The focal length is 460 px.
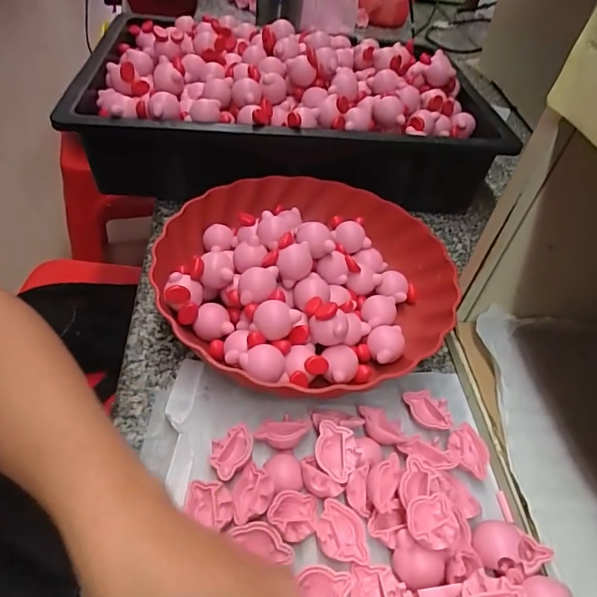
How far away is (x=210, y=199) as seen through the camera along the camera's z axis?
1.371ft

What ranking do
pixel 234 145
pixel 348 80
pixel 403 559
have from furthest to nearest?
pixel 348 80
pixel 234 145
pixel 403 559

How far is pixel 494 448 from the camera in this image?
31.6cm

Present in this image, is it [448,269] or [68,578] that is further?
[448,269]

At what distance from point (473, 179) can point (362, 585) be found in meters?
0.409

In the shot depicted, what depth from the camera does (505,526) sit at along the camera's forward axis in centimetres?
27.5

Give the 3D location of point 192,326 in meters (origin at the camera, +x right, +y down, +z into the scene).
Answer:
(-0.080, 0.021, 0.346)

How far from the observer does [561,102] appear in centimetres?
24.9

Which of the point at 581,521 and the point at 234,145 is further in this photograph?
the point at 234,145

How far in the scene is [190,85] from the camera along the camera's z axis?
18.73 inches

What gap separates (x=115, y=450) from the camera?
0.709 feet

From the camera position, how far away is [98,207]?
1.100 m

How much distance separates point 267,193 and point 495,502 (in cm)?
32.2

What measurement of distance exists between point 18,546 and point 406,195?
1.511 feet

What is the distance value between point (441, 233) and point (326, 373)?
259 mm

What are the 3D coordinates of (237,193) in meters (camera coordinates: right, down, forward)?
(-0.058, -0.099, 0.434)

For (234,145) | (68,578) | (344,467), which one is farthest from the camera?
(234,145)

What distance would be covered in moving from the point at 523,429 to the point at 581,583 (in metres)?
0.094

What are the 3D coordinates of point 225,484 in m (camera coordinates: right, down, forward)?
(-0.044, 0.111, 0.275)

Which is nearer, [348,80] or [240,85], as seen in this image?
[240,85]

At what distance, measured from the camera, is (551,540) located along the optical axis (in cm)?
26.8

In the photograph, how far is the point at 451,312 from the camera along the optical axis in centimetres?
35.4

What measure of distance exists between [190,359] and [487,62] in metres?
0.889
